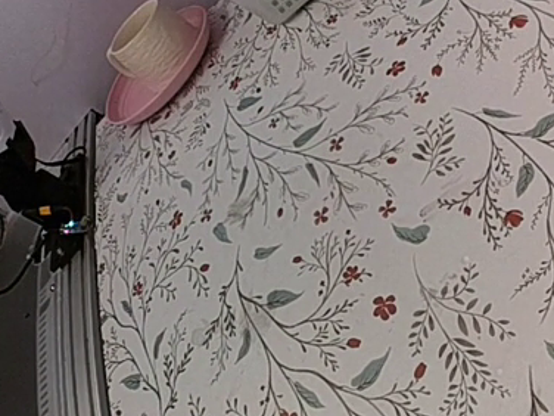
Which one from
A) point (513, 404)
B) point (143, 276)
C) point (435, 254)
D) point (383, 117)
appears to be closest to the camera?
point (513, 404)

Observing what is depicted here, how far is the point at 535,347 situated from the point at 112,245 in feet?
1.492

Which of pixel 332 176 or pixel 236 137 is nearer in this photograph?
pixel 332 176

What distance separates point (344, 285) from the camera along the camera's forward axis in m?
0.321

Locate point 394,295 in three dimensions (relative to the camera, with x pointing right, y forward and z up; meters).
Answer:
(0.070, 0.294, -0.053)

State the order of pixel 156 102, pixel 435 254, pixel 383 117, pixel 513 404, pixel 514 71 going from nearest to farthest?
pixel 513 404, pixel 435 254, pixel 514 71, pixel 383 117, pixel 156 102

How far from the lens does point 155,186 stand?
545 mm

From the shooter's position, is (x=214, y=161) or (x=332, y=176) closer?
(x=332, y=176)

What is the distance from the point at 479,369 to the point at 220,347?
0.652 ft

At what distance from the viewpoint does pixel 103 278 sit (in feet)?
1.745

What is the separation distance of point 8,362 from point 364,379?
564 millimetres

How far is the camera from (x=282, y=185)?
1.337ft

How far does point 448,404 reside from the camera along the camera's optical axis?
0.241 meters

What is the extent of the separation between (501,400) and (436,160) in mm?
162

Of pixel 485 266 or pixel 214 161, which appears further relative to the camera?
pixel 214 161

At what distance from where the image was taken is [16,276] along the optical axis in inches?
27.93

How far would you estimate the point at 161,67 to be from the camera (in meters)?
0.597

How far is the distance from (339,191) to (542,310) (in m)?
0.175

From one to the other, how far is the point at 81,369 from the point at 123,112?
0.358 meters

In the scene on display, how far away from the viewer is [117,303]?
19.33 inches

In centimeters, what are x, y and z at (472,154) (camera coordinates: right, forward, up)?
(12.4, 30.4, 3.6)

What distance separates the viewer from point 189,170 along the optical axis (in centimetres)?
51.1

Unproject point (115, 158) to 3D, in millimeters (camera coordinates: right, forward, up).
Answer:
(-219, 658, 68)
